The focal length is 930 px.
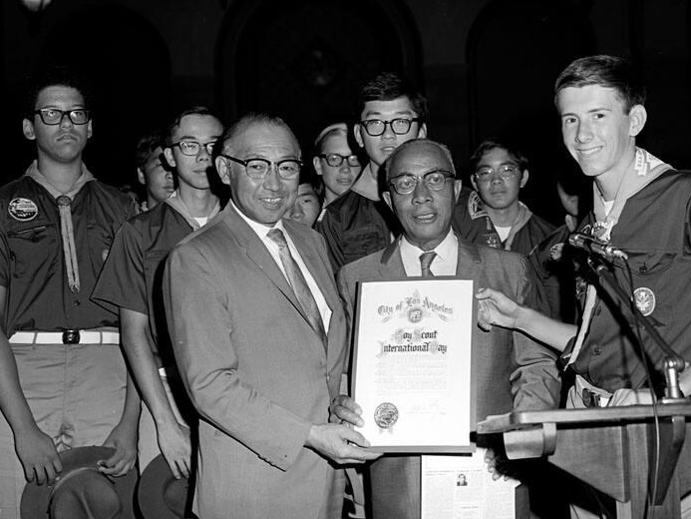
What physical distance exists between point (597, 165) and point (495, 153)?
2486 mm

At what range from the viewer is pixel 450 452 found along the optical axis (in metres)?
2.77

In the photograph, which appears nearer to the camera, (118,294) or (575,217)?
(118,294)

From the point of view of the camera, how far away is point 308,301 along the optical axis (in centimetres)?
300

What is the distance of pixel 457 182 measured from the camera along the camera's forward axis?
3.38 m

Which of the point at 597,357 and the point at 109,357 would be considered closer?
the point at 597,357

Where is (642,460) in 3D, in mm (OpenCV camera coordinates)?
(729, 493, 2264)

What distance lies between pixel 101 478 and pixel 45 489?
21cm

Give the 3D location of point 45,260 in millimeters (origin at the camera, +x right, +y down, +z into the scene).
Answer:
(-1204, 6, 3750)

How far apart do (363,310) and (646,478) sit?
1053 millimetres

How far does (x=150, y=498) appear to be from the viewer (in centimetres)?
359

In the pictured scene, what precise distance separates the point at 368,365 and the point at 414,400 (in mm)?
185

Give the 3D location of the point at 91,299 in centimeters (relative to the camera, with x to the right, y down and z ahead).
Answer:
(-102, 16, 374)

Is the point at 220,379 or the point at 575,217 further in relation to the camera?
the point at 575,217

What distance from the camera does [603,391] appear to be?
2.86 metres

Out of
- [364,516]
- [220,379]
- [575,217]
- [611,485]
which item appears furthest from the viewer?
[575,217]

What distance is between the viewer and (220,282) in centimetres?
284

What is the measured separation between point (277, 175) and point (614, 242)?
1.10 m

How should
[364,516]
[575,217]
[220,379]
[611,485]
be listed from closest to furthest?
1. [611,485]
2. [220,379]
3. [364,516]
4. [575,217]

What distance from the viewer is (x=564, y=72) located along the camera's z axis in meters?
2.91

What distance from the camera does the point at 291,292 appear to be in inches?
116

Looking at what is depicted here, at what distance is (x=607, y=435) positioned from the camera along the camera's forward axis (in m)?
2.31

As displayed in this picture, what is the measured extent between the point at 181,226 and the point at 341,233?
69 centimetres
